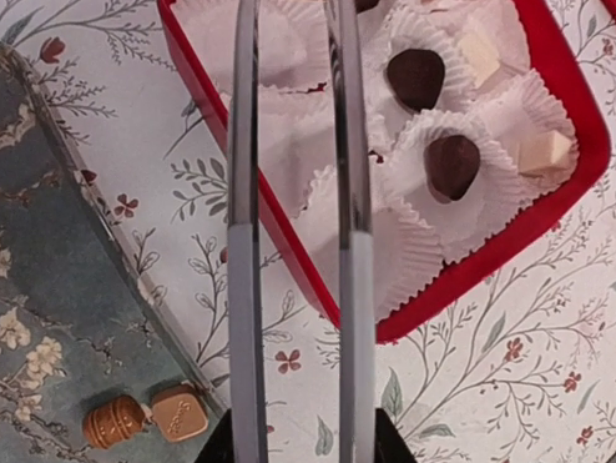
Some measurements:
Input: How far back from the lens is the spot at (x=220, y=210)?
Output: 20.7cm
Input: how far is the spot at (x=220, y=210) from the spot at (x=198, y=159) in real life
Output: 2.8cm
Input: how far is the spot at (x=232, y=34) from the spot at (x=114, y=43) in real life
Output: 6.4cm
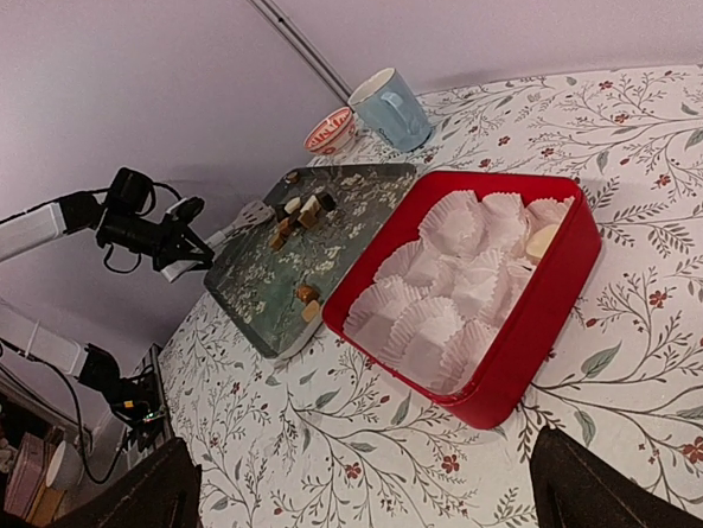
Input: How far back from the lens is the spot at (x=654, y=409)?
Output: 17.9cm
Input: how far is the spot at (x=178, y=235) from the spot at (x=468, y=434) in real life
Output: 54.2cm
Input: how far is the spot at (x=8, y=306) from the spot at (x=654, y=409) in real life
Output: 76.4cm
